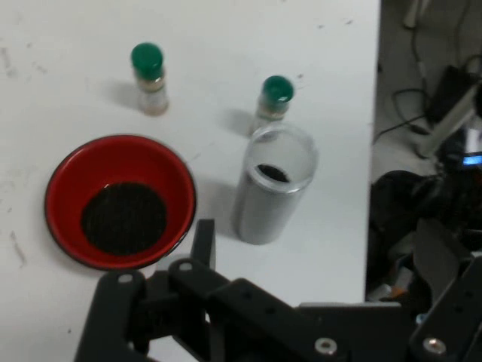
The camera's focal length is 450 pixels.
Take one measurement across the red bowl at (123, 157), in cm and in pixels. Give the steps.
Physical size ≈ 15.3 cm
Edges: (44, 202), (195, 202)
Size in pixels = 195 − 44 = 151 px
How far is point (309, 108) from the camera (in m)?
0.626
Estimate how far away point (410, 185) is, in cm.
103.5
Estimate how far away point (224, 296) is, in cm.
11.5
